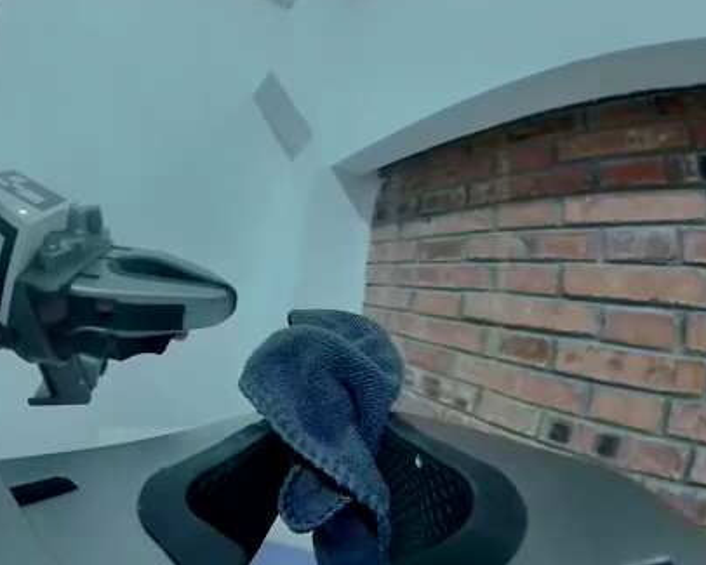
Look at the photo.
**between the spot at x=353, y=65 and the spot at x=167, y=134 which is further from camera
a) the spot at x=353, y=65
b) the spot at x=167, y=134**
a

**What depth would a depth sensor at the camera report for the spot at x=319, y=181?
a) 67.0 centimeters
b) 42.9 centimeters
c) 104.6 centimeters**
a

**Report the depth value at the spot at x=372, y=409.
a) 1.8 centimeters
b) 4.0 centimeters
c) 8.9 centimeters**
c

